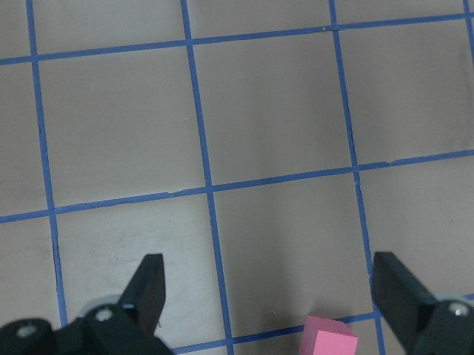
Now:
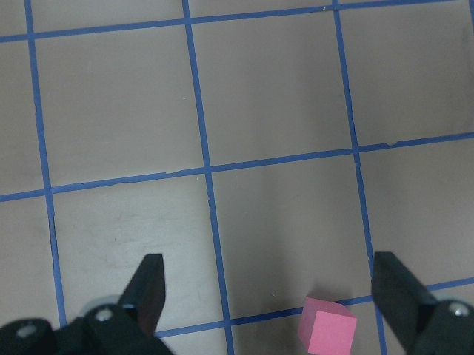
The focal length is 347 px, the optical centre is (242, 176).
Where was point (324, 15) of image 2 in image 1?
[323, 35]
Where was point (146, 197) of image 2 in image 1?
[148, 217]
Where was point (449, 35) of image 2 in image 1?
[447, 54]
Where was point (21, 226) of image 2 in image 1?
[24, 247]
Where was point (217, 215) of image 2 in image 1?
[219, 234]
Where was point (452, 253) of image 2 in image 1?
[451, 270]
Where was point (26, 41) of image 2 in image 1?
[29, 63]
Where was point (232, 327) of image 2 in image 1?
[234, 345]
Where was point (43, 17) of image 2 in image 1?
[46, 39]
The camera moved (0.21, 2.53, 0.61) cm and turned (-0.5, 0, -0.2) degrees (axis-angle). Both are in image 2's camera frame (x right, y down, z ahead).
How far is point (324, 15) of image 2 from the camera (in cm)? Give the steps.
Match in image 1: (323, 35)
Lens distortion: small
Without the rotation = (323, 35) rotated by (0.5, 0, 0.2) degrees = (324, 32)
Parallax in y = 32 − 15 = 17 px
Pixels from centre = 32 − 176 = -144 px
Depth = (focal length × move down − pixels from centre × move ahead) / parallax = (347 × 2.53 − (-144) × 0.61) / 17 = (877.91 − (-87.84)) / 17 = 965.75 / 17 = 56.8 cm
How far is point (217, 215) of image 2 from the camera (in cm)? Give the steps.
Match in image 1: (219, 234)
Lens distortion: small
Without the rotation = (219, 234) rotated by (0.5, 0, 0.2) degrees = (219, 231)
Parallax in y = 231 − 215 = 16 px
Pixels from centre = 231 − 176 = 55 px
Depth = (focal length × move down − pixels from centre × move ahead) / parallax = (347 × 2.53 − 55 × 0.61) / 16 = (877.91 − 33.55) / 16 = 844.36 / 16 = 52.8 cm
